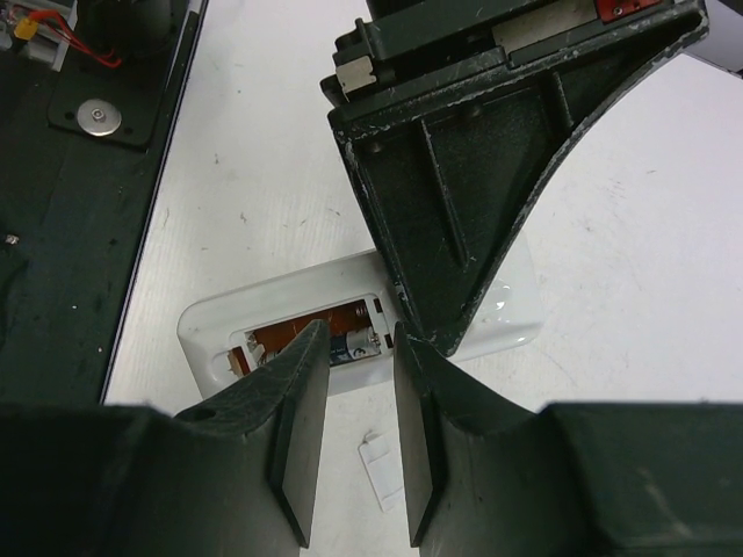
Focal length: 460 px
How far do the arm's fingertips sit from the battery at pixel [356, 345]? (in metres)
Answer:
I estimate 0.014 metres.
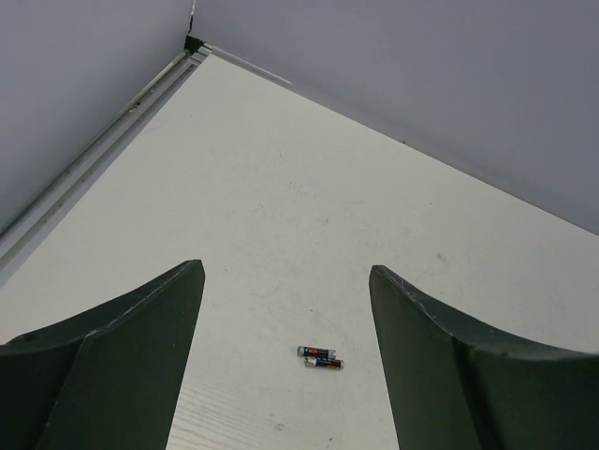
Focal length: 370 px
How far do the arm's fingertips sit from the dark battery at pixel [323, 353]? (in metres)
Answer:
I estimate 0.274 metres.
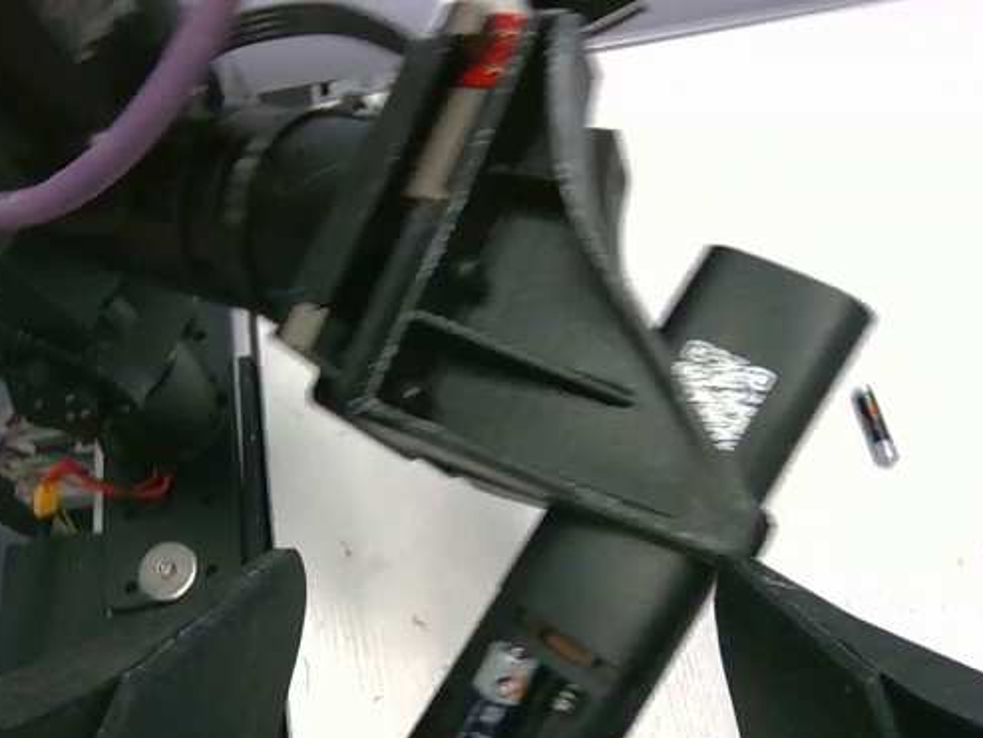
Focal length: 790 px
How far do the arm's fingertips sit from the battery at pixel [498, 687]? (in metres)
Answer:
I estimate 0.026 metres.
